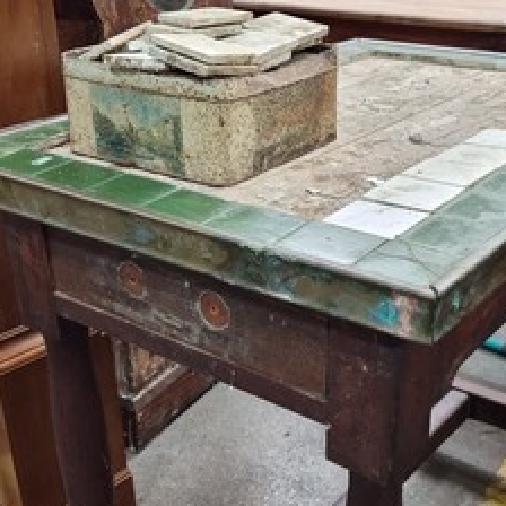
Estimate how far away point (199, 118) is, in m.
0.806
